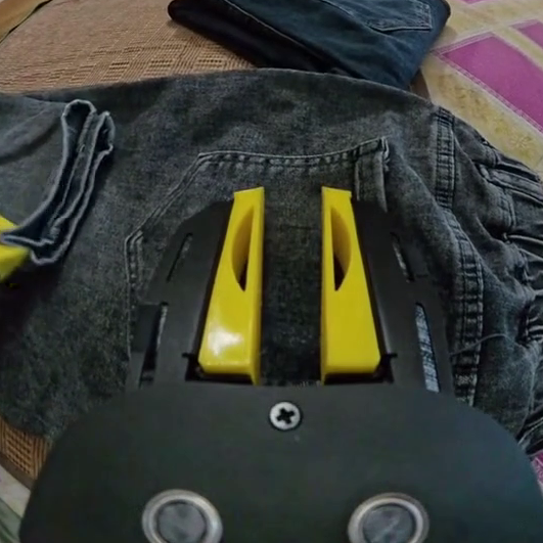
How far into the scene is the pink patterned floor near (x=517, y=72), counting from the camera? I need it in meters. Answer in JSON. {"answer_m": 0.232}
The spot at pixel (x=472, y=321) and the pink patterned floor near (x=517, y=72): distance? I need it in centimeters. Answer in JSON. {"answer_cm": 37.2}
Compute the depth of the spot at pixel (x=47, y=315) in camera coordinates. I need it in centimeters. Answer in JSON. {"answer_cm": 19.4}
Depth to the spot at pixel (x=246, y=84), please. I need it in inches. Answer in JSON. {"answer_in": 7.8}
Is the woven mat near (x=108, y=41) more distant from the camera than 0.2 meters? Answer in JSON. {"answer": true}
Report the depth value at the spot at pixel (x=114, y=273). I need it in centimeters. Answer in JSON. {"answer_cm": 19.5}
